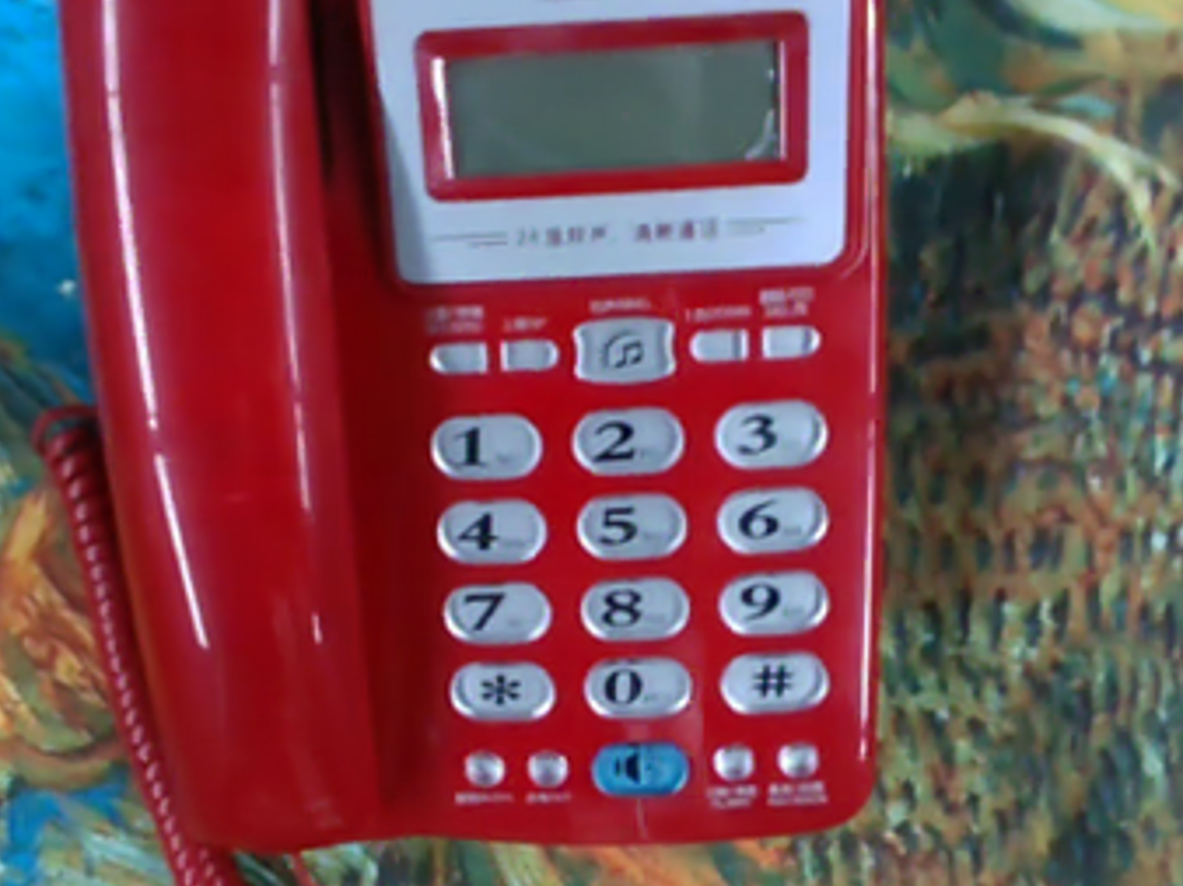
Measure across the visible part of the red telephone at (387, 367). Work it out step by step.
True size ≈ 16.1 cm
Edge pixels: (96, 373), (879, 359)
Size in pixels = √((879 − 96)² + (373 − 359)²) = 783 px
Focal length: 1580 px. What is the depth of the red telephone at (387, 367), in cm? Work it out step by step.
Distance from the camera = focal length × true size / size in pixels = 1580 × 16.1 / 783 = 32.5 cm
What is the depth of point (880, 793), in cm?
38.1
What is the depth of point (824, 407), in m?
0.331
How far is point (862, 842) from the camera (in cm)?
38.1
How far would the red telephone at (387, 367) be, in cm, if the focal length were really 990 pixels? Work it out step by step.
Distance from the camera = focal length × true size / size in pixels = 990 × 16.1 / 783 = 20.4 cm
